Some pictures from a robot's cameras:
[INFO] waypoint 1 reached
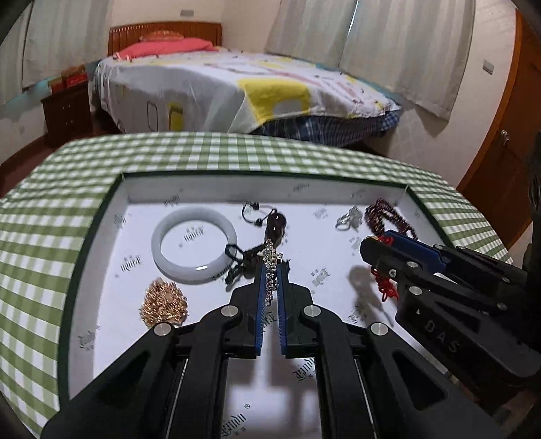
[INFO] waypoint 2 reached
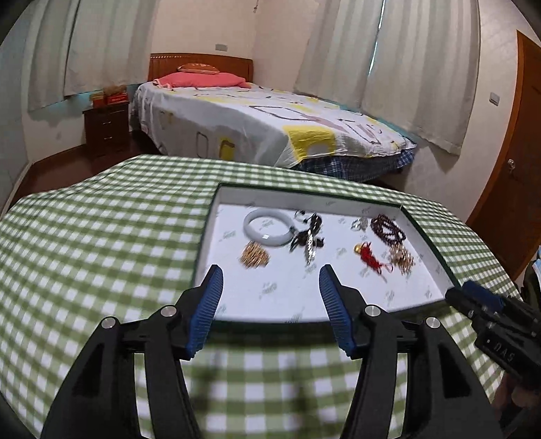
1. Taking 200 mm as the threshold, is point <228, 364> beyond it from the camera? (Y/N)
N.
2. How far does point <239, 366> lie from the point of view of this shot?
Approx. 145 mm.
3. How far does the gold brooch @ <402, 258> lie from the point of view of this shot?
Approx. 269 mm.
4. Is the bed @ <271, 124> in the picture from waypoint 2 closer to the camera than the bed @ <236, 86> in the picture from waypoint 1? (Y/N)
N.
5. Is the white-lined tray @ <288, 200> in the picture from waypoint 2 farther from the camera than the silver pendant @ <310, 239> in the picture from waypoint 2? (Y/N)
Y.
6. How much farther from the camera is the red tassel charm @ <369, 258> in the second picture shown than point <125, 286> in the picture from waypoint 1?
143 mm.
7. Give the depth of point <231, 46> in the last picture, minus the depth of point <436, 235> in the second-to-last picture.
1843 mm.
